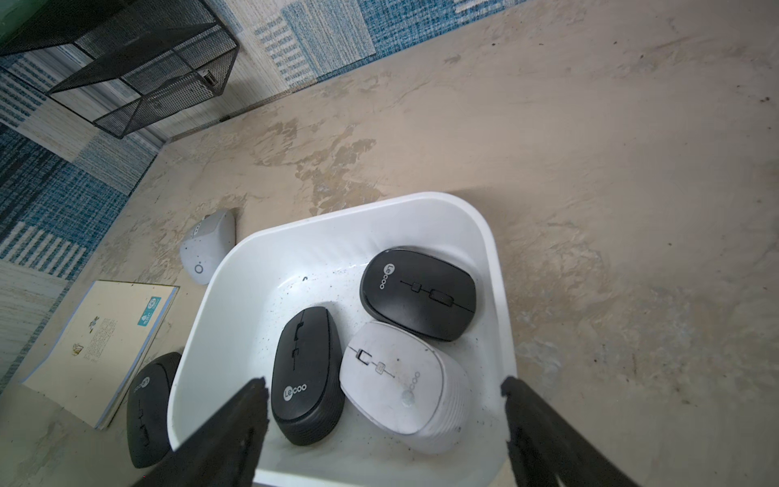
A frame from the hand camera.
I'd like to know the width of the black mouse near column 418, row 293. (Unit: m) 0.058 m
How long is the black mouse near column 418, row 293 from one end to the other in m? 0.093 m
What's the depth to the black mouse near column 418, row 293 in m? 0.212 m
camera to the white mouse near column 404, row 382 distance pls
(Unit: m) 0.180 m
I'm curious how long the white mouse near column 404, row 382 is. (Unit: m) 0.098 m
